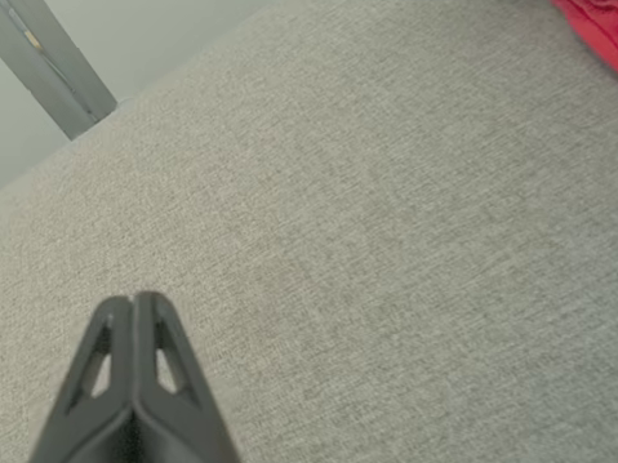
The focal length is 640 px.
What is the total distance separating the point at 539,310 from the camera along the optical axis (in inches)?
7.81

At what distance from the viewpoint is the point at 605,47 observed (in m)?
0.248

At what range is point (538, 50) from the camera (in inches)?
10.66

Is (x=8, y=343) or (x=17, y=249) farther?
(x=17, y=249)

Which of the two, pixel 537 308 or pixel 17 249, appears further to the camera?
pixel 17 249

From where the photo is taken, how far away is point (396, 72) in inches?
11.68

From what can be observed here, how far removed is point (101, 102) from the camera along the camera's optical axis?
2.401 ft

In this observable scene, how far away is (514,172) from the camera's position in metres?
0.234

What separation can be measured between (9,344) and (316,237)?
0.150 metres

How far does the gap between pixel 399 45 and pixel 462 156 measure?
0.283 ft

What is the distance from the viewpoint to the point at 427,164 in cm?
25.1

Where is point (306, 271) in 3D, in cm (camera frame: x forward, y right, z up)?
(23.6, -0.1, -1.4)

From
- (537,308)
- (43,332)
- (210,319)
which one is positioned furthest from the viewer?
(43,332)

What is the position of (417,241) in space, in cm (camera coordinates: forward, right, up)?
(22.8, 3.4, -0.4)

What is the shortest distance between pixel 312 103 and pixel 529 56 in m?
0.085

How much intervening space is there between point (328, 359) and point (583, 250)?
76 millimetres

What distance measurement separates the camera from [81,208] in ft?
1.091

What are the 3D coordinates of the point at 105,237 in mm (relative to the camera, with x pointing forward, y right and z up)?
(302, -97, -3)

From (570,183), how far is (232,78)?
199 millimetres

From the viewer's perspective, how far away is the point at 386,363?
20.2 cm

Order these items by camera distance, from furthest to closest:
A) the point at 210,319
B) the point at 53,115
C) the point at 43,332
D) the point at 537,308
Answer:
the point at 53,115
the point at 43,332
the point at 210,319
the point at 537,308

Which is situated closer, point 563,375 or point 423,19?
point 563,375

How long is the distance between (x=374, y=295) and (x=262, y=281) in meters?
0.042
